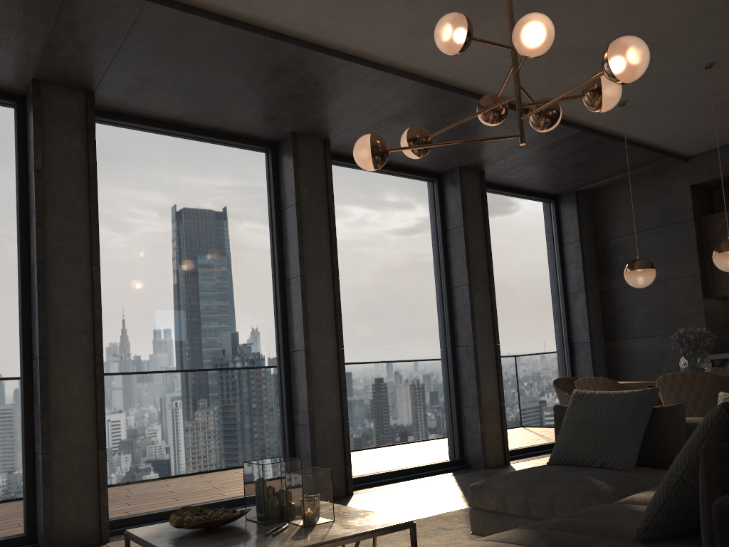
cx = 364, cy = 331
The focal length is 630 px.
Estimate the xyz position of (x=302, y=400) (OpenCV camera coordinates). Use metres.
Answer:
(-0.50, 0.56, 5.06)

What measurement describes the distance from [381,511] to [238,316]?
1898 millimetres

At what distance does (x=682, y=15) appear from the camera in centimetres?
394

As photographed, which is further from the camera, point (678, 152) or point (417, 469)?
point (678, 152)

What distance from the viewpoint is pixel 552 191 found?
24.3 ft

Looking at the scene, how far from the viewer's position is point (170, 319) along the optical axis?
4724 mm

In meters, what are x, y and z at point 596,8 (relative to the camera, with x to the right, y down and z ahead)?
(1.40, -1.95, 3.80)

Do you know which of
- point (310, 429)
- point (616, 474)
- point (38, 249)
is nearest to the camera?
point (616, 474)

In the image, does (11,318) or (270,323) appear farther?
(270,323)

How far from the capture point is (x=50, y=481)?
387 centimetres

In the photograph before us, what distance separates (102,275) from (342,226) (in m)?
2.18

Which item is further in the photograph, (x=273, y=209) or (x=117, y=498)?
(x=273, y=209)

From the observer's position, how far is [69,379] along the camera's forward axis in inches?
158

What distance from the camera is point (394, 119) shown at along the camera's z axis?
200 inches

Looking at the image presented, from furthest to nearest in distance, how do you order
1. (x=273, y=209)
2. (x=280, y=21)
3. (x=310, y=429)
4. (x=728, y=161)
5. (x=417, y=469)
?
(x=728, y=161)
(x=417, y=469)
(x=273, y=209)
(x=310, y=429)
(x=280, y=21)

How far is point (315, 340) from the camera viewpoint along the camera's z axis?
5.14 meters

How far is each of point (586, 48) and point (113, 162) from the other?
3.43 meters

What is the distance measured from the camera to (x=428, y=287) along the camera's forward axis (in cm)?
630

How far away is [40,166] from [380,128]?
2.60 m

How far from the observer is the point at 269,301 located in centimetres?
523

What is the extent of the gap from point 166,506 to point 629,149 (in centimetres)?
531

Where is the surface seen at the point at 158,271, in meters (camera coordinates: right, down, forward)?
(-1.54, -0.45, 4.71)

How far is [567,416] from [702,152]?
4.50m
